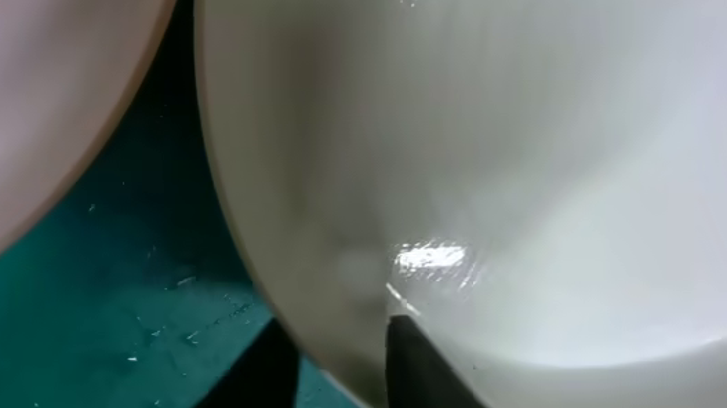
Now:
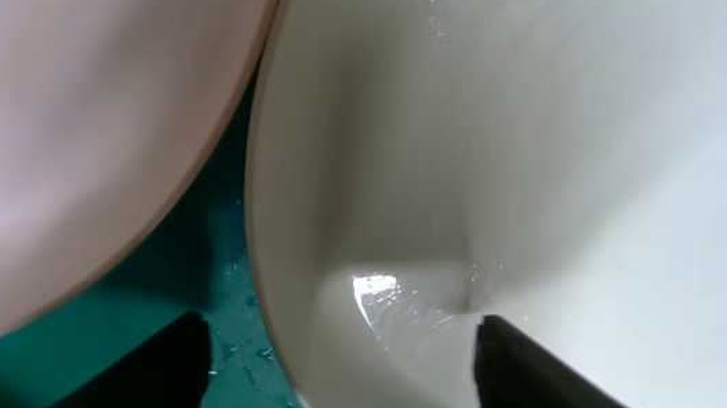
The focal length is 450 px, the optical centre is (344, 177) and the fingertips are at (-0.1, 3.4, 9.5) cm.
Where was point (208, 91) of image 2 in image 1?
[119, 54]
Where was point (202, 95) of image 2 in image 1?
[111, 59]
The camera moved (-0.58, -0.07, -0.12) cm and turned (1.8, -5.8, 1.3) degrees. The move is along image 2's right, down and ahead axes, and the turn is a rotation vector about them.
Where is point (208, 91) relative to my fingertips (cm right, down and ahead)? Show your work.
Same point in image 1: (119, 54)
Lens distortion: small
With the camera's turn undone = (119, 54) rotated by (-1.8, 5.8, -1.3) degrees = (172, 78)
Shift in x = 172 - 208 = -36 px
Pixels from centre = 172 - 344 = -172 px
Depth = (focal length * move right - pixels from centre * move ahead) / shift = (450 * (-0.58) - (-172) * (-0.12)) / (-36) = (-261 - 20.64) / (-36) = -281.64 / (-36) = 7.8 cm
Right of the camera = (x - centre x) * depth / focal length = (208 - 344) * 7.8 / 450 = -2.4 cm
Down from the camera = (y - centre y) * depth / focal length = (91 - 177) * 7.8 / 450 = -1.5 cm
From the fingertips = (right, down, depth) - fingertips = (-2.4, -1.5, 7.8) - (-0.1, 3.4, 9.5) = (-2.3, -4.9, -1.7) cm
Between the fingers? no
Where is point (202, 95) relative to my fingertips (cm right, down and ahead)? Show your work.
Same point in image 1: (111, 59)
Lens distortion: small
With the camera's turn undone = (111, 59) rotated by (-1.8, 5.8, -1.3) degrees = (165, 83)
Shift in x = 165 - 202 = -37 px
Pixels from centre = 165 - 344 = -179 px
Depth = (focal length * move right - pixels from centre * move ahead) / shift = (450 * (-0.58) - (-179) * (-0.12)) / (-37) = (-261 - 21.48) / (-37) = -282.48 / (-37) = 7.6 cm
Right of the camera = (x - centre x) * depth / focal length = (202 - 344) * 7.6 / 450 = -2.4 cm
Down from the camera = (y - centre y) * depth / focal length = (95 - 177) * 7.6 / 450 = -1.4 cm
From the fingertips = (right, down, depth) - fingertips = (-2.4, -1.4, 7.6) - (-0.1, 3.4, 9.5) = (-2.3, -4.8, -1.9) cm
Between the fingers? no
